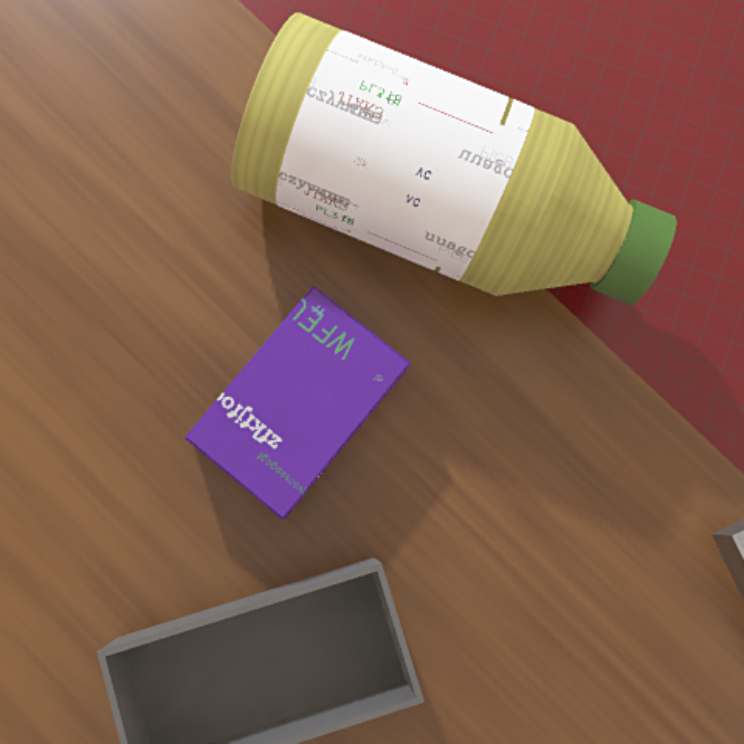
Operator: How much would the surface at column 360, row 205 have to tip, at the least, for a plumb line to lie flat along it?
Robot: Roughly 30 deg.
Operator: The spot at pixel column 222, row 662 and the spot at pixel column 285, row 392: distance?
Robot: Roughly 0.089 meters.
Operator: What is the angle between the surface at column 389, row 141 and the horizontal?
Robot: Roughly 16 deg.
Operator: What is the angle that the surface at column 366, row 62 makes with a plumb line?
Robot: Roughly 64 deg.
